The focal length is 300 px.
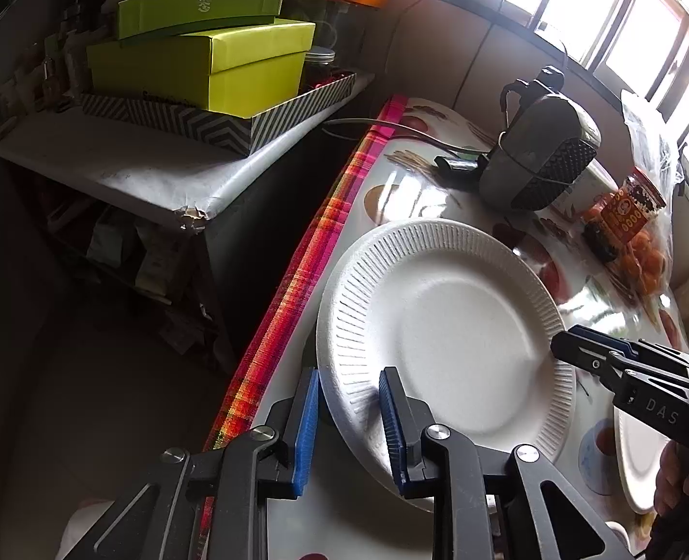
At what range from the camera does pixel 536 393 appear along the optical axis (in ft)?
0.484

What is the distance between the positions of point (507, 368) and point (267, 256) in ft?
1.088

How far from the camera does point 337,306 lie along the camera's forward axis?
0.443 ft

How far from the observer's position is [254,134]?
212mm

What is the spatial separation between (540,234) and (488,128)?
337 mm

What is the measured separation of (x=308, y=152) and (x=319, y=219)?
20.8 centimetres

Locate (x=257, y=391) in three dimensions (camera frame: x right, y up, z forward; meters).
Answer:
(-0.040, -0.050, 0.124)

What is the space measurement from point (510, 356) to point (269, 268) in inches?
13.81

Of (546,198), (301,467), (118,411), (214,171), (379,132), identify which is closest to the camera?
(301,467)

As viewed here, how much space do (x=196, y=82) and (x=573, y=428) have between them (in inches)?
15.28

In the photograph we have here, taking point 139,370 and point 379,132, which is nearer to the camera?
point 379,132

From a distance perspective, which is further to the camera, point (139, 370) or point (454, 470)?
point (139, 370)

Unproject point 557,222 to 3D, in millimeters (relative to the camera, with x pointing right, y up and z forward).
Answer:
(263, 76, 296)

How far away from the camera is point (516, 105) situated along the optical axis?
42.2cm

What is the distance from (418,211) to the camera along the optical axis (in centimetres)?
21.8

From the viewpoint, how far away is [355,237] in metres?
0.187

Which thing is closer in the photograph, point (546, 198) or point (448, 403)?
point (448, 403)

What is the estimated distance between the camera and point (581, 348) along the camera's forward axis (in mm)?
137

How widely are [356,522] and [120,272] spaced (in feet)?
1.687

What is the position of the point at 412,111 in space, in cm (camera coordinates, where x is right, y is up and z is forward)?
(9.3, 23.7, 36.1)

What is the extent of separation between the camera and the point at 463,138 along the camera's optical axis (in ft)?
1.111

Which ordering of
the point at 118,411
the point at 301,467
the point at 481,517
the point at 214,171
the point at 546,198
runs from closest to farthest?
the point at 481,517
the point at 301,467
the point at 214,171
the point at 546,198
the point at 118,411

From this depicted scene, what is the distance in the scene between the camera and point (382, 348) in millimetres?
140
